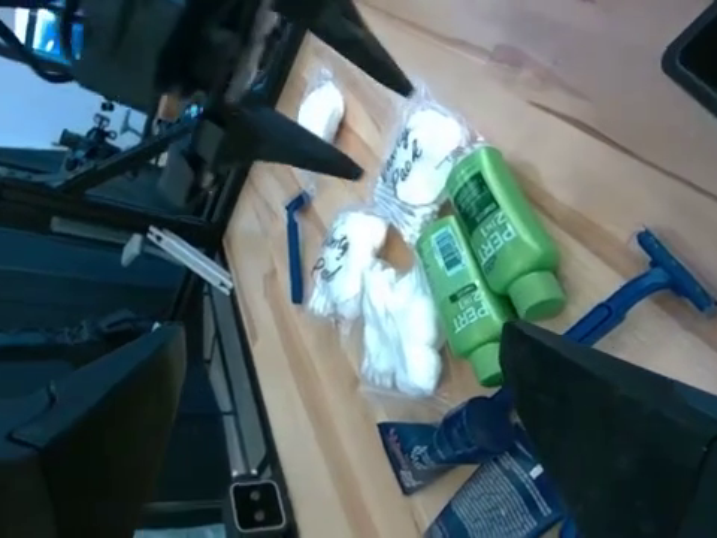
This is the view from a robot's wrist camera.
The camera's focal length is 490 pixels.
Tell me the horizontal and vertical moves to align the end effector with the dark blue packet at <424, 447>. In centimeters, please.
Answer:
5.1 right; 12.7 down
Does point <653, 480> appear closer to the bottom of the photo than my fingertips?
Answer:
yes
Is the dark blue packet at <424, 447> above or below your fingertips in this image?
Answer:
below
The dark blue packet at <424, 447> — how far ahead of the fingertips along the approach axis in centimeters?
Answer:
11.4
